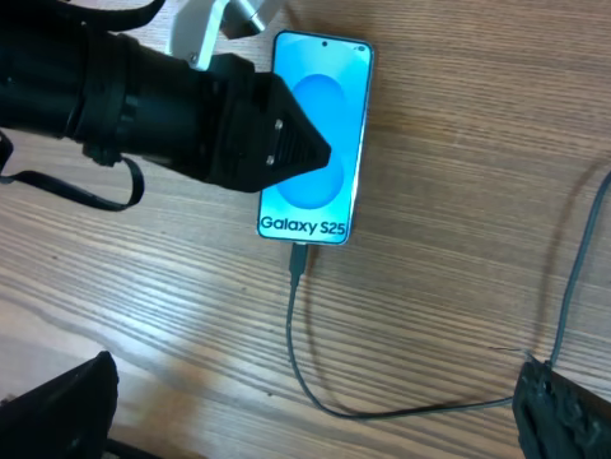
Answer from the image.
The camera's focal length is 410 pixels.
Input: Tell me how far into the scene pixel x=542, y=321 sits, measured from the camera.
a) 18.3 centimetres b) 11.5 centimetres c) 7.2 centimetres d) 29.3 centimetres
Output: d
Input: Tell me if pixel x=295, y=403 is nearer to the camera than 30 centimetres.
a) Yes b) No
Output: b
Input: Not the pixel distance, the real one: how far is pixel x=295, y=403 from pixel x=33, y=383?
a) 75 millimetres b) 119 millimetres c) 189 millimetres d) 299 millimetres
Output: d
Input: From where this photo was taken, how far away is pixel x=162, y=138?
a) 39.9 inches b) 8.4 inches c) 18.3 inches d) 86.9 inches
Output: b
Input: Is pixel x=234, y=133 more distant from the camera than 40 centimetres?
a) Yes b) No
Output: b
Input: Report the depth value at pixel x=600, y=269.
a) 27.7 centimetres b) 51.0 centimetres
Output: a
